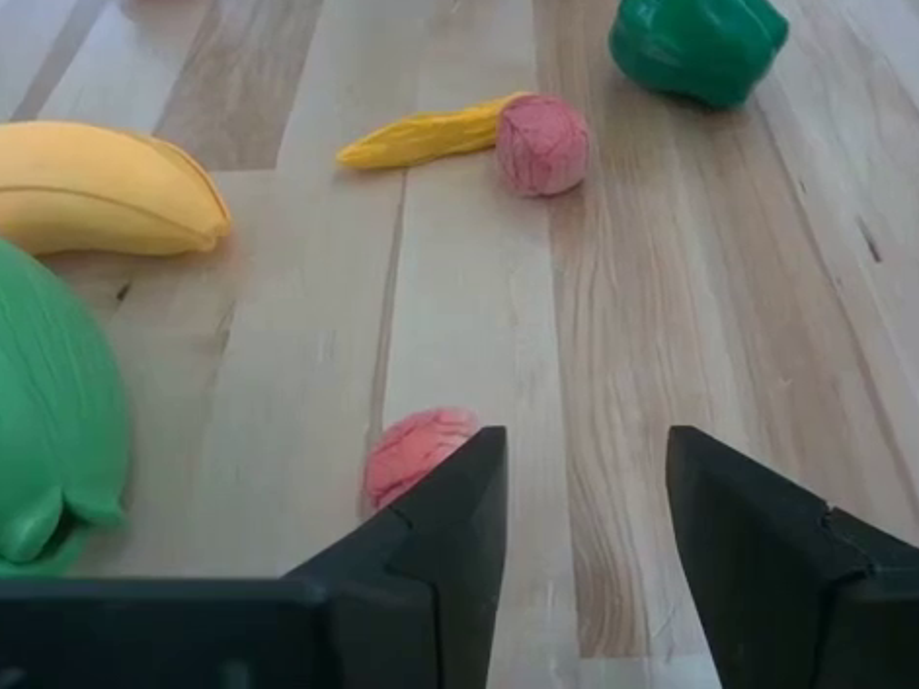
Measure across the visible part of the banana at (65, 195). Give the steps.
Real span ≈ 3.4 cm
Opposite edges: (65, 251), (67, 122)
Span in pixels = √((67 − 65)² + (251 − 122)²) = 129 px
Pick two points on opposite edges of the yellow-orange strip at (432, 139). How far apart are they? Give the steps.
Real span ≈ 1.4 cm
Opposite edges: (427, 114), (437, 159)
Span in pixels = √((437 − 427)² + (159 − 114)²) = 46 px
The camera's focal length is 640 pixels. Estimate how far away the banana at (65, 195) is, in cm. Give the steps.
Depth = focal length × real span / span in pixels = 640 × 3.4 / 129 = 16.9 cm
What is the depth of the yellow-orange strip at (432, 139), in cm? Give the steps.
Depth = focal length × real span / span in pixels = 640 × 1.4 / 46 = 19.5 cm
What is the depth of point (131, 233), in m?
0.169
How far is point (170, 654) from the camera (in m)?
0.036
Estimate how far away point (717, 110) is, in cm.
22.0
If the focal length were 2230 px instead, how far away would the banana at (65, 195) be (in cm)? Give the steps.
Depth = focal length × real span / span in pixels = 2230 × 3.4 / 129 = 58.8 cm
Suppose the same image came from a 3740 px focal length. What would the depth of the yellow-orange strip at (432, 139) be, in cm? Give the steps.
Depth = focal length × real span / span in pixels = 3740 × 1.4 / 46 = 113.8 cm
